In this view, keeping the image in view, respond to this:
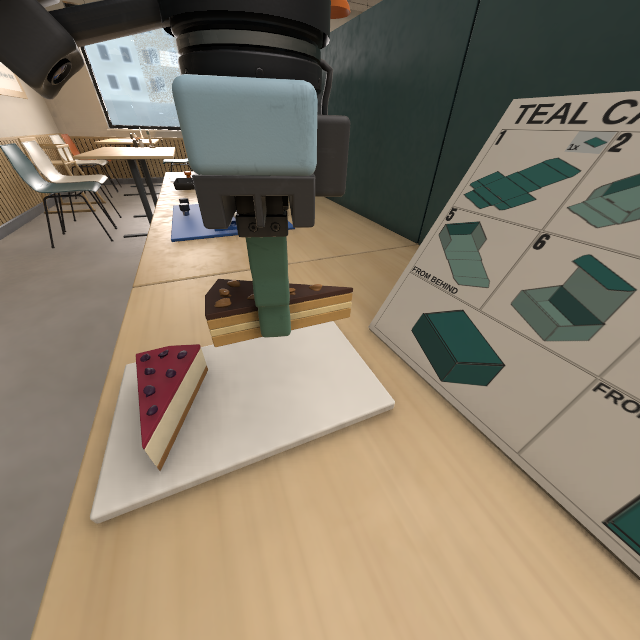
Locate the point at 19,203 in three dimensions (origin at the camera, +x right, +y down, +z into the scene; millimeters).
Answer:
(-3438, -1333, 2976)

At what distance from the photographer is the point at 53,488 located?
0.854 meters

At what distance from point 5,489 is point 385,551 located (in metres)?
1.321

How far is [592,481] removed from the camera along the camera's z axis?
19.1cm

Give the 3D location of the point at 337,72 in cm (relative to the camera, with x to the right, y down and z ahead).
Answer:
(5.6, -78.9, 82.9)

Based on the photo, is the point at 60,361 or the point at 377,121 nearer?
the point at 377,121

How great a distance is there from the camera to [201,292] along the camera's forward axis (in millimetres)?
451

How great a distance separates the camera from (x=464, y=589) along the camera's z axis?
166mm

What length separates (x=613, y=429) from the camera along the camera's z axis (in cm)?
18.8

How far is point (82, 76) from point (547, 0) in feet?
21.578

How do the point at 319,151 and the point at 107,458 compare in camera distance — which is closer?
the point at 319,151

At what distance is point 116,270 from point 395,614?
8.736ft

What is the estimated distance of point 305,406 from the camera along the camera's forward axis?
258 mm

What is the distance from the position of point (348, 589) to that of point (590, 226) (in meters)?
0.327

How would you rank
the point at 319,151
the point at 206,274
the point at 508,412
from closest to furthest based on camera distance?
the point at 319,151 → the point at 508,412 → the point at 206,274

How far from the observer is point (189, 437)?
22.9 centimetres

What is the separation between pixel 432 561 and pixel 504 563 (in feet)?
0.160

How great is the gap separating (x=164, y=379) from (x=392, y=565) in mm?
225

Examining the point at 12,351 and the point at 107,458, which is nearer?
the point at 107,458

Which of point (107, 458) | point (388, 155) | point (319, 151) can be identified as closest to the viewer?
point (319, 151)

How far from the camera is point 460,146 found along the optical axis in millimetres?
511

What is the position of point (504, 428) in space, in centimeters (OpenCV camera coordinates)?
(16.7, 9.8, 23.6)

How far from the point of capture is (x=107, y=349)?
54.38 inches
